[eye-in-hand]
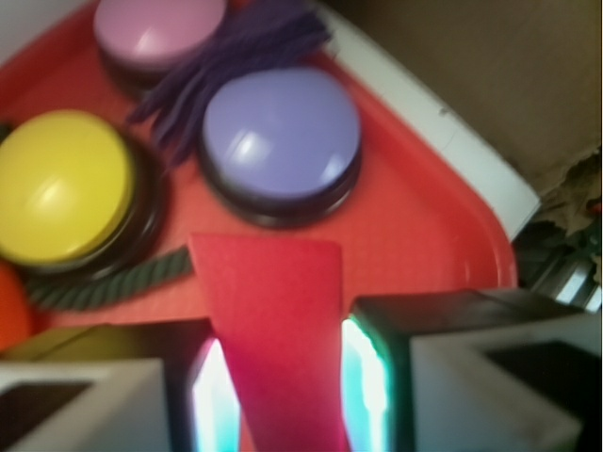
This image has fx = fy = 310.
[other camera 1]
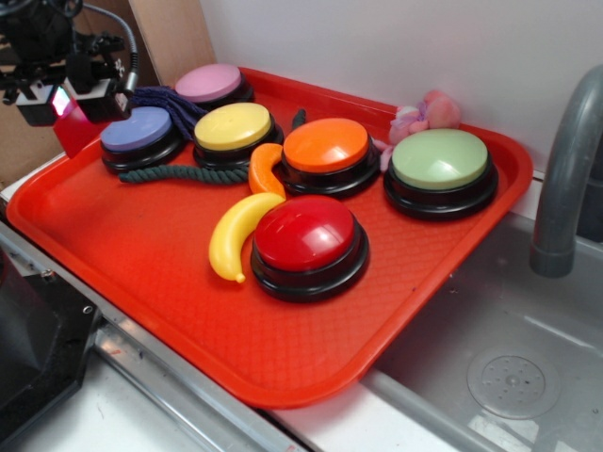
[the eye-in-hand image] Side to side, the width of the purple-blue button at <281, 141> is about 0.075 m.
